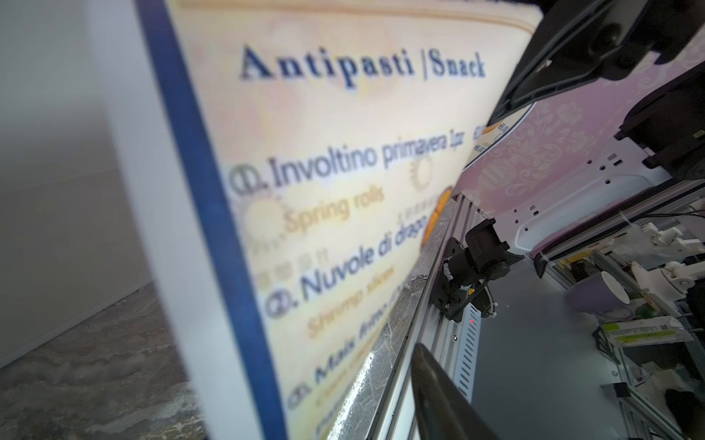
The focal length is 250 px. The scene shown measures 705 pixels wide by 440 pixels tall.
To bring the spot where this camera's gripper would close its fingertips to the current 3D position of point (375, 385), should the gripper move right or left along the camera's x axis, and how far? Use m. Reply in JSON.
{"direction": "right", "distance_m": 0.036}

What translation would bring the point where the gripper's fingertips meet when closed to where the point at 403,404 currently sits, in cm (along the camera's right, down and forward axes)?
(7.7, 20.2, 25.8)

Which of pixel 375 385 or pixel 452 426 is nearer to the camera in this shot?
pixel 452 426

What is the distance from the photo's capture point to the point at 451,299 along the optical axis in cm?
48.6

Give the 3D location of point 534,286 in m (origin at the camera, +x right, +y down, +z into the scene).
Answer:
(0.505, 0.179, 0.673)

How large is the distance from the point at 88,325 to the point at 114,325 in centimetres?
2.1

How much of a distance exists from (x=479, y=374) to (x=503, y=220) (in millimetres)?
260

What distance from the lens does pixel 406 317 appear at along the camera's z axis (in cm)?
43.4

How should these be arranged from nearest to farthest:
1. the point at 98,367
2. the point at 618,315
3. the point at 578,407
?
the point at 98,367
the point at 578,407
the point at 618,315

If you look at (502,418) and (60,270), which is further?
(502,418)

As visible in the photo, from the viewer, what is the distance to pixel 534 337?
1.827ft

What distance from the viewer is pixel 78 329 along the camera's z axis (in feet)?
0.83

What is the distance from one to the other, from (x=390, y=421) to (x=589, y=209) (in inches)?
15.43

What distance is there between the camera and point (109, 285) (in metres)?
0.28

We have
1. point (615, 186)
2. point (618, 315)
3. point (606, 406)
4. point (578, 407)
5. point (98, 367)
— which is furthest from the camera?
point (618, 315)

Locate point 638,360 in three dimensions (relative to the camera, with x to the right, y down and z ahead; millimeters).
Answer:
(757, 354, 646)

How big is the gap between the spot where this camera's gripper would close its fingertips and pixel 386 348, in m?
0.33

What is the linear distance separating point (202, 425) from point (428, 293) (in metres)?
0.39

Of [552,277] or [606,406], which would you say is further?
[552,277]

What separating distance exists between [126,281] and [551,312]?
0.88 m

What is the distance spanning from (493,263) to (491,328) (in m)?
0.16

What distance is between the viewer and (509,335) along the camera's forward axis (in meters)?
0.53

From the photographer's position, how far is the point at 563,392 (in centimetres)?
50.4

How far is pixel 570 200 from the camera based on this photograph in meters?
0.35

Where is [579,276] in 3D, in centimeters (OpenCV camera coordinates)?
(76.1, 18.6, 81.5)

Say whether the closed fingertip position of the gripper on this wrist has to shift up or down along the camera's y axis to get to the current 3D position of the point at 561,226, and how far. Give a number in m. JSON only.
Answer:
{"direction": "up", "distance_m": 0.037}

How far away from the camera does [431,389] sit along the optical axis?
2.73 inches
